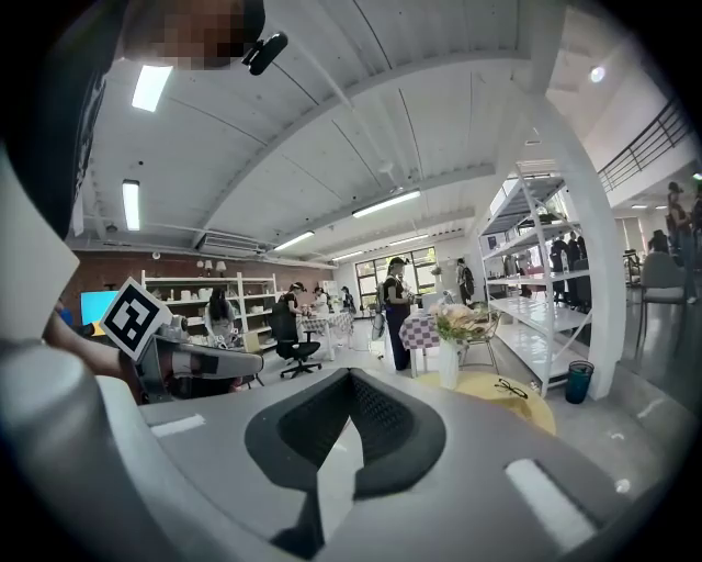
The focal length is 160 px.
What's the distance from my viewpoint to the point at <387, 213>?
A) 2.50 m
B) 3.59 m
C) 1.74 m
B)
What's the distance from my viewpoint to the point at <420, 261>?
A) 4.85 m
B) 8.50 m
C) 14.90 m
A)
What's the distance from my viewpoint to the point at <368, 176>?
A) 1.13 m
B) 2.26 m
B)
